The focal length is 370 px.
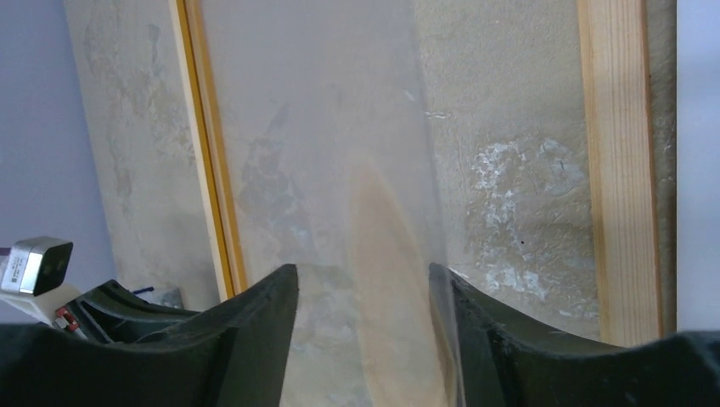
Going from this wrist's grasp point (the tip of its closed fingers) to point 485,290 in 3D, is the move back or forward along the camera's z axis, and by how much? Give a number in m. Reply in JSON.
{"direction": "forward", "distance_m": 0.041}

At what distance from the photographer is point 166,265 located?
0.491 metres

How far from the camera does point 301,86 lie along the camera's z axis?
25.5 centimetres

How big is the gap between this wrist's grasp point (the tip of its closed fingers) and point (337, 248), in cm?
11.2

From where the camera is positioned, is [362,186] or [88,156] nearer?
[362,186]

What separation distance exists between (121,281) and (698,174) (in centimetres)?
78.4

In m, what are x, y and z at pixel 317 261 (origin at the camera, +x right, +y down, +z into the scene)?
(-0.037, 0.040, 0.276)

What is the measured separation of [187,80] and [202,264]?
0.198 metres

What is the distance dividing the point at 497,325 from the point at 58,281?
380mm

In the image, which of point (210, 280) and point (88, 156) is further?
point (88, 156)

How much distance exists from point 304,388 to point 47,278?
0.234 metres

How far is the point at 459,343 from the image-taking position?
0.100m

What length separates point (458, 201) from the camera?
190mm

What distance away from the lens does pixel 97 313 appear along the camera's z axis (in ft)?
1.024

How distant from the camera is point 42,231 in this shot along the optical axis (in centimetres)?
60.9

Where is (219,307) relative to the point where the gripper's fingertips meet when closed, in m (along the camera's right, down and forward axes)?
(-0.036, 0.000, -0.053)

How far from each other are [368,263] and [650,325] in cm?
14.9

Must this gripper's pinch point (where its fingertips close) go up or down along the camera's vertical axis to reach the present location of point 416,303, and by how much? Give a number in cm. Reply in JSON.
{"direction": "down", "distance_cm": 3.1}

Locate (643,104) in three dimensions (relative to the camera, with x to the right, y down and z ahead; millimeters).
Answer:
(98, -37, 129)

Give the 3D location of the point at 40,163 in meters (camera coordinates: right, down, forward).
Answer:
(-0.545, -0.076, 0.608)

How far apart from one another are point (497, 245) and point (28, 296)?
1.174 feet

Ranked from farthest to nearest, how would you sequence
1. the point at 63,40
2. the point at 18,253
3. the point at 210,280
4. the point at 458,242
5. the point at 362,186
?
the point at 63,40 > the point at 210,280 > the point at 18,253 > the point at 362,186 > the point at 458,242

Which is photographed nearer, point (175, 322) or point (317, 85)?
point (317, 85)

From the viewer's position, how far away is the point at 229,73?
31.4 centimetres

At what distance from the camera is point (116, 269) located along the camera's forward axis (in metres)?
0.669

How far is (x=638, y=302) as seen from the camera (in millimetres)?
144

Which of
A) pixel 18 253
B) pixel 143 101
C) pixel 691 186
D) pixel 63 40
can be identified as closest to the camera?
pixel 691 186
